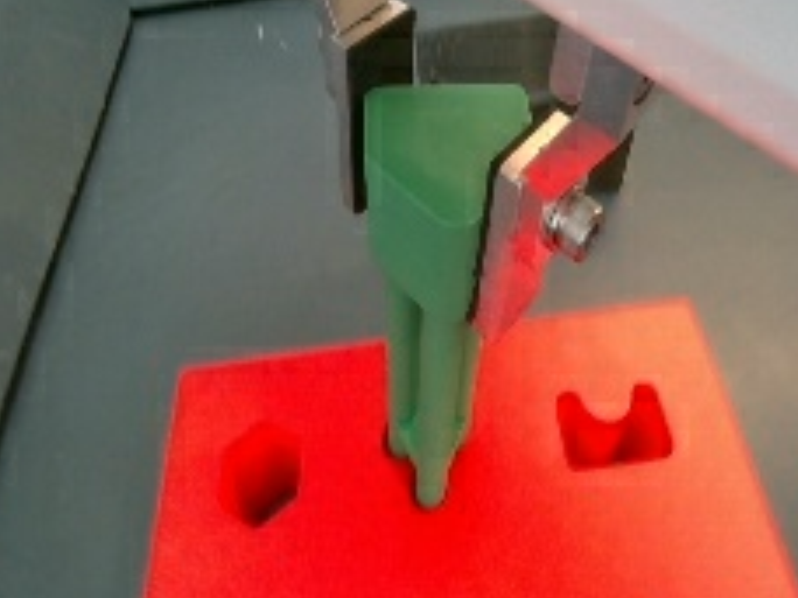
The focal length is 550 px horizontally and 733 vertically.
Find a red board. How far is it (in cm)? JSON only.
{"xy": [610, 568], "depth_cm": 19.1}
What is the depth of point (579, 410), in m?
0.224
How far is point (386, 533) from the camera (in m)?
0.204
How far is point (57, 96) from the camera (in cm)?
39.4
